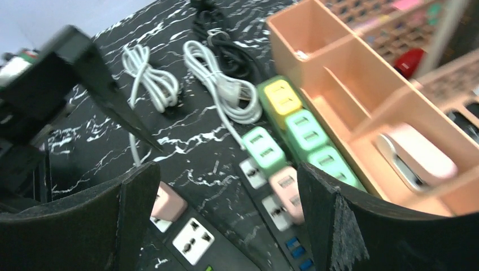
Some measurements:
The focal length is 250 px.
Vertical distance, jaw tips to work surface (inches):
5.8
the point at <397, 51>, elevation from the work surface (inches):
1.3
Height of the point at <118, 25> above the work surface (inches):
0.0
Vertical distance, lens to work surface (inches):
11.1
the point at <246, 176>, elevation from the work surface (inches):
1.2
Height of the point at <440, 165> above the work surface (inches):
2.6
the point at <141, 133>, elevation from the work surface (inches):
4.6
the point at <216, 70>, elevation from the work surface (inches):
0.8
